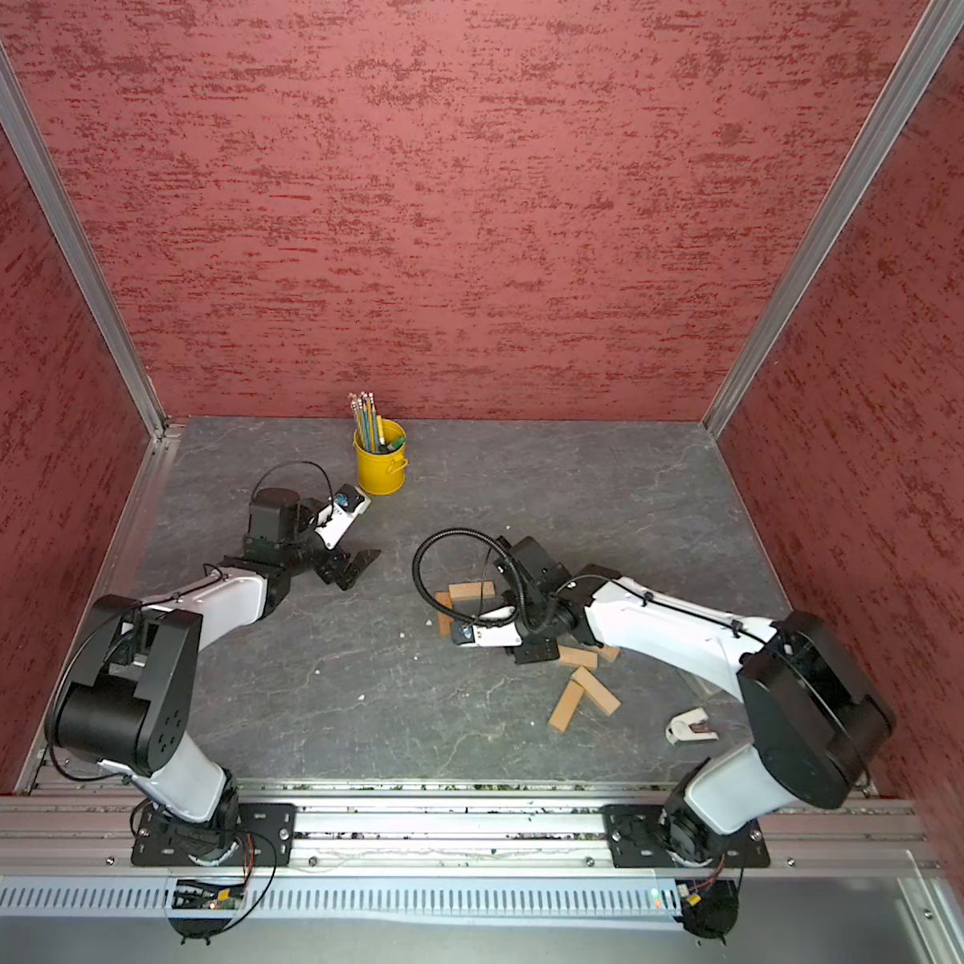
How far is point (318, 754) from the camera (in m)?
0.83
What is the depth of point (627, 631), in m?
0.59
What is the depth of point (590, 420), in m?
1.26
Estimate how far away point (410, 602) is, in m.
0.97
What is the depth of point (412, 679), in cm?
89.2
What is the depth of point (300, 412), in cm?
126.5
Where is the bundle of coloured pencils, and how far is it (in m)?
(369, 424), 1.043 m
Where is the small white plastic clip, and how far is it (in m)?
(687, 726), 0.826 m
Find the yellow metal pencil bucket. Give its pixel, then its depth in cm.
(381, 475), 107.7 cm
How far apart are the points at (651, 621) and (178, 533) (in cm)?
82.5
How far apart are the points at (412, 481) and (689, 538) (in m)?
0.52
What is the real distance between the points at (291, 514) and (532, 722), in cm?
46.6
